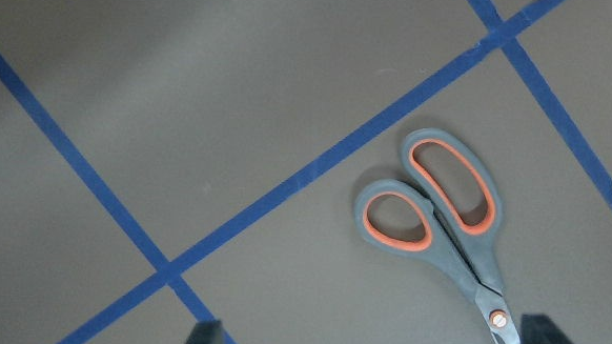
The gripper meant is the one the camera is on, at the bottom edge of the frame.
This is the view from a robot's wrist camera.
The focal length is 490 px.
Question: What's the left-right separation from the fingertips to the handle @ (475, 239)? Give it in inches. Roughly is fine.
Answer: Something like 3 in right.

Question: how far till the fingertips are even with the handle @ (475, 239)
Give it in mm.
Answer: Roughly 118 mm ahead of the tips.

